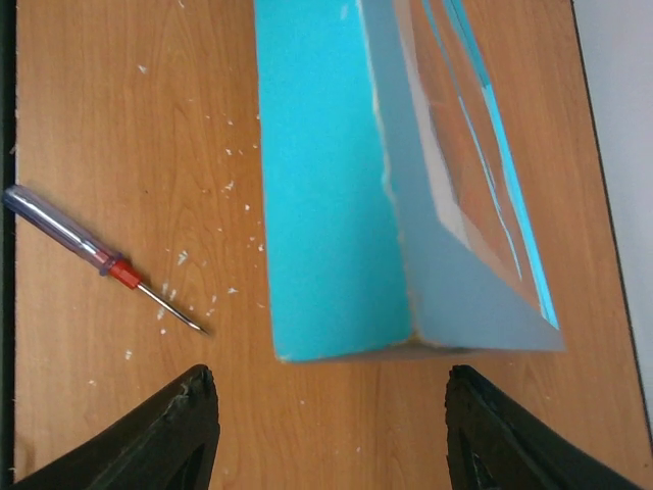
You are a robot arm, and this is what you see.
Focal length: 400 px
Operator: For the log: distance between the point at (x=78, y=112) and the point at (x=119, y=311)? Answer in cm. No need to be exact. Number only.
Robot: 18
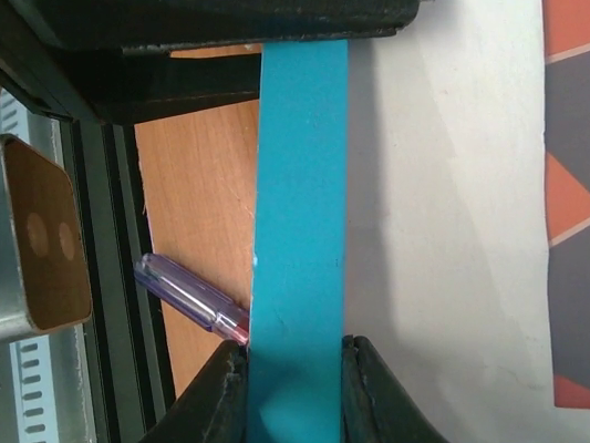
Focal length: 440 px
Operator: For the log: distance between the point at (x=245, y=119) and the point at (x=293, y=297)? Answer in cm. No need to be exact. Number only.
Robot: 20
